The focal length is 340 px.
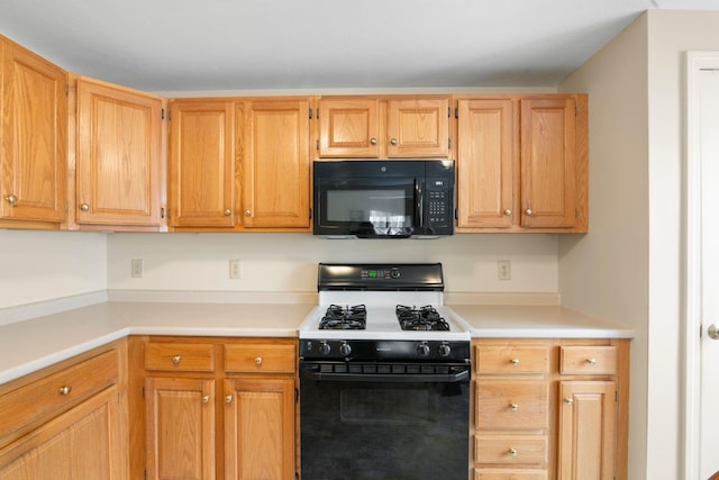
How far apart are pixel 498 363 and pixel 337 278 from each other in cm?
101

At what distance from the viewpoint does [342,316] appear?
6.05 ft

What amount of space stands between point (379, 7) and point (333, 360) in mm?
1570

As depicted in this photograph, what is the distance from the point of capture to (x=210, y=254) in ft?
7.34

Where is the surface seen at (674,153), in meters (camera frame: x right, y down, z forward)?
(1.34, -0.37, 1.43)

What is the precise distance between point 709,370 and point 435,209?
1348mm

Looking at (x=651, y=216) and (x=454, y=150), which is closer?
(x=651, y=216)

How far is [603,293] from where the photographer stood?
67.9 inches

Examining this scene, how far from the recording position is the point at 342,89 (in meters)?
2.15

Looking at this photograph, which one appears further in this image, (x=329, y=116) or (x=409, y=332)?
(x=329, y=116)

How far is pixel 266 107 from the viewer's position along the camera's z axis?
1.89 meters

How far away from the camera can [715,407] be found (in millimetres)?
1426

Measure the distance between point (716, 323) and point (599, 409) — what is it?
60 centimetres

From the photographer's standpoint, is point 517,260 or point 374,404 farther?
point 517,260

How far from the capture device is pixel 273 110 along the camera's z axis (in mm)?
1894

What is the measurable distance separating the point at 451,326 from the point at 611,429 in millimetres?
837

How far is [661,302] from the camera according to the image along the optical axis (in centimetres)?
143

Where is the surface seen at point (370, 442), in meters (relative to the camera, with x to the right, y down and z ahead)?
(0.05, 0.93, 1.55)

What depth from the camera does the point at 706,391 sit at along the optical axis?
1.42 meters

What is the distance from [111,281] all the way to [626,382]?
3.00 meters

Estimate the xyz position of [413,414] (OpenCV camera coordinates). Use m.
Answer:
(0.25, 0.80, 1.54)
